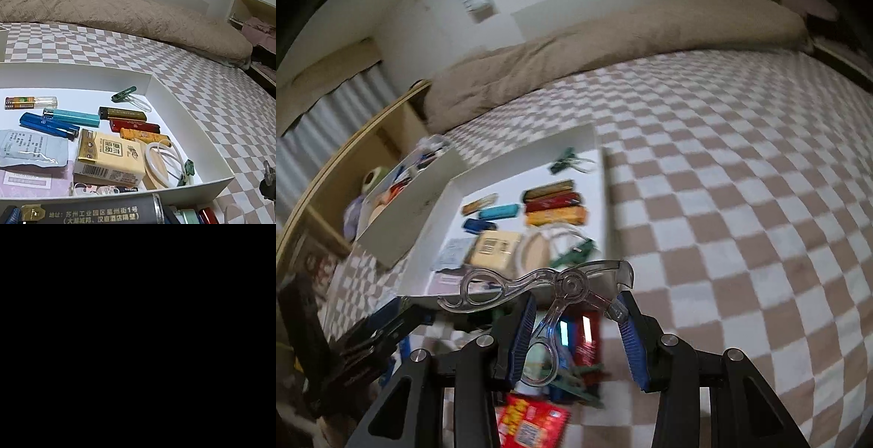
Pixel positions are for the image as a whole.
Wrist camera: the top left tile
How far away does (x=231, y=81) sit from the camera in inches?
37.62

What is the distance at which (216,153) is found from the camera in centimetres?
26.3

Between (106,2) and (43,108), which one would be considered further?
(106,2)

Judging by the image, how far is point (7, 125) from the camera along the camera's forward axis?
0.231 meters

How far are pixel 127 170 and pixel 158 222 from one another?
11.3cm

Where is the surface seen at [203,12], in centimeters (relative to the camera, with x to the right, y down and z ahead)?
(54.6, -78.1, 140.0)

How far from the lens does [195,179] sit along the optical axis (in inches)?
10.65

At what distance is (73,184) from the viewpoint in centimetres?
17.4

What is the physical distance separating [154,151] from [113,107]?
0.129m

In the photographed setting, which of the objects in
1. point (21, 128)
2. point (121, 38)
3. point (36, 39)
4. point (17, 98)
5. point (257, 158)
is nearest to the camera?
point (21, 128)

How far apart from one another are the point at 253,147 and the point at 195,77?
1.164ft

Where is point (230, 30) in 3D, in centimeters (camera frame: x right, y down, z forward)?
(69.9, -61.3, 129.7)

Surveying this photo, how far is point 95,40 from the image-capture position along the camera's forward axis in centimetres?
70.0

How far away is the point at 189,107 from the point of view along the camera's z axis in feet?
1.586

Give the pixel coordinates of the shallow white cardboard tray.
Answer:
(54, 199)

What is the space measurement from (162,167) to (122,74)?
216mm

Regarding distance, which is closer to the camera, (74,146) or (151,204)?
(151,204)

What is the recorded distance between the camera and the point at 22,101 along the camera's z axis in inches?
10.53
